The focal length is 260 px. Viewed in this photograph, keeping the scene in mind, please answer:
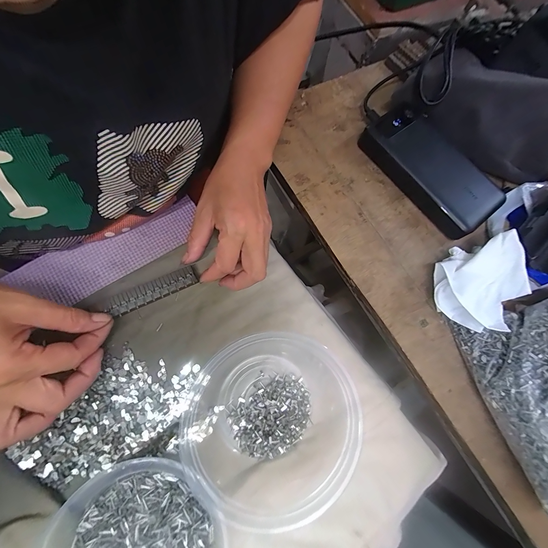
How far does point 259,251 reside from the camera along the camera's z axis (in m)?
0.237

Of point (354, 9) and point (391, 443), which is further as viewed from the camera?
point (354, 9)

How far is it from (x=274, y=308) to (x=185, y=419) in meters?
0.128

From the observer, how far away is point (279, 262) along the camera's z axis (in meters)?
0.293

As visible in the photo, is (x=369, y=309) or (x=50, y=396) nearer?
(x=50, y=396)

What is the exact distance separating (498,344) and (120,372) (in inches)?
13.28

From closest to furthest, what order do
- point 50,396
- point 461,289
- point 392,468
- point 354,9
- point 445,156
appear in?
1. point 50,396
2. point 461,289
3. point 392,468
4. point 445,156
5. point 354,9

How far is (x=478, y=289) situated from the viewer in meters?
0.230

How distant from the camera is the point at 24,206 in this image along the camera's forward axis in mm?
207

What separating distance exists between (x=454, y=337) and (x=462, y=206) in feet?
0.437

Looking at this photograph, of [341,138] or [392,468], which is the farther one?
[341,138]

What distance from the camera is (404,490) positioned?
250 mm

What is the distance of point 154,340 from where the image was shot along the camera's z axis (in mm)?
249

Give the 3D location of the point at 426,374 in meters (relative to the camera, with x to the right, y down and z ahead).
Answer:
(0.140, 0.093, 0.241)

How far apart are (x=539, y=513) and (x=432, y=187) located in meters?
0.299

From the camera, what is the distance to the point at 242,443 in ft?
0.773

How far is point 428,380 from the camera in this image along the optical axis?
24.0cm

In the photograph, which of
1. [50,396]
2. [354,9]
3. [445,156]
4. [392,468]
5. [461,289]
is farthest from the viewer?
[354,9]

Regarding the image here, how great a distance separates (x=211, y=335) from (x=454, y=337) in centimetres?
23.5

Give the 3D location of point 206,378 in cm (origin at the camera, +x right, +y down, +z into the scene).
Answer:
(-6.2, 9.7, 24.4)

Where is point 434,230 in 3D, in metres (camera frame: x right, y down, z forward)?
(0.174, -0.047, 0.284)

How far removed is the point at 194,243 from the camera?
25.2 centimetres

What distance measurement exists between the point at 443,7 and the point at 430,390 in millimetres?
671
